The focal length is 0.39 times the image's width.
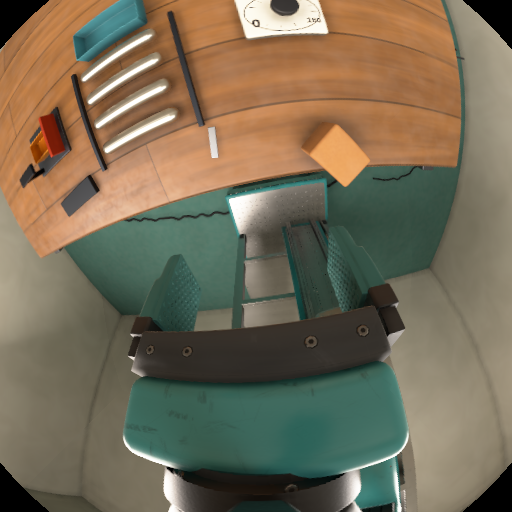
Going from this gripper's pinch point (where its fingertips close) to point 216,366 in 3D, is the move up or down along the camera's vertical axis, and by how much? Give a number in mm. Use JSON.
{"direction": "down", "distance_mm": 32}

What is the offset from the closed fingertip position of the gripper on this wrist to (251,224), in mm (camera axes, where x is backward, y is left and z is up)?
(-1000, 27, 186)

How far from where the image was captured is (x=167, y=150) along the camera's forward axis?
315mm

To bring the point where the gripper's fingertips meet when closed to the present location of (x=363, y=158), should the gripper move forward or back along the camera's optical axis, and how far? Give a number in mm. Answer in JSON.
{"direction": "forward", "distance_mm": 133}

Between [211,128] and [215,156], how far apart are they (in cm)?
5.4

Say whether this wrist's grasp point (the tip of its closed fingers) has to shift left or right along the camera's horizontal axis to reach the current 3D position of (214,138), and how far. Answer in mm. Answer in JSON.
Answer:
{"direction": "left", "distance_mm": 75}

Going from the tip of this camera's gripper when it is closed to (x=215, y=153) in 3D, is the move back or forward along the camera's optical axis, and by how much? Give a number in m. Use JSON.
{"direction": "forward", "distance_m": 0.192}

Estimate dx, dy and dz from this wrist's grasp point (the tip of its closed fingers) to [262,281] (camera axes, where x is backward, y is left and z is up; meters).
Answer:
(-0.942, -0.034, -0.135)

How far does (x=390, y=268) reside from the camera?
159.6 centimetres

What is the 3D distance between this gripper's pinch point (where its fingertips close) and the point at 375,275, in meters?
0.075

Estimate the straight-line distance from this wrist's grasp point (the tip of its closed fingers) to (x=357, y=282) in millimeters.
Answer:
69

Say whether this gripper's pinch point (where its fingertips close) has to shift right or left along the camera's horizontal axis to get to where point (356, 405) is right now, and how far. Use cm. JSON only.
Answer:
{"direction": "right", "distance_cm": 2.6}

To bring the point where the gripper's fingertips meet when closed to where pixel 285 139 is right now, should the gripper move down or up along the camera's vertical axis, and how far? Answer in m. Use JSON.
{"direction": "up", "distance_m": 0.214}

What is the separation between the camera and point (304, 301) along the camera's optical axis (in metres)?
0.695

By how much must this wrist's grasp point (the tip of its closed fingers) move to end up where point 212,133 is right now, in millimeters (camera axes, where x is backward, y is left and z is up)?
(-167, 78, 221)

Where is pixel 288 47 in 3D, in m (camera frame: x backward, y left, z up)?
(-0.195, -0.054, 0.348)

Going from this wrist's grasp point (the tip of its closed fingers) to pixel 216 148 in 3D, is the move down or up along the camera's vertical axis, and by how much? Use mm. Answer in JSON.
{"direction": "up", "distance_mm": 199}

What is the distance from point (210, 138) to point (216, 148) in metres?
0.022

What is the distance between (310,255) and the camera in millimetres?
906
